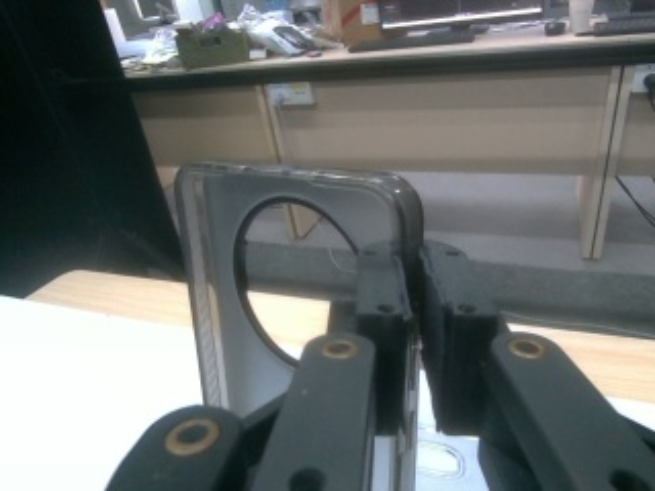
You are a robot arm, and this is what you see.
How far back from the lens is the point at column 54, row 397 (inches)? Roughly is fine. The point at column 54, row 397 sits about 17 in away.
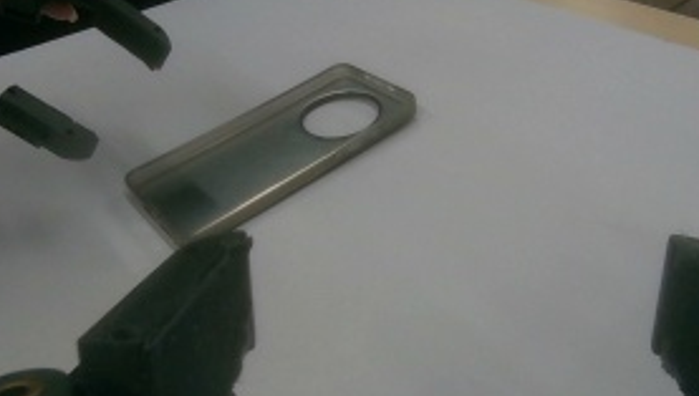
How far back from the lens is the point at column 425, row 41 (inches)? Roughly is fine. The point at column 425, row 41 sits about 17 in away.
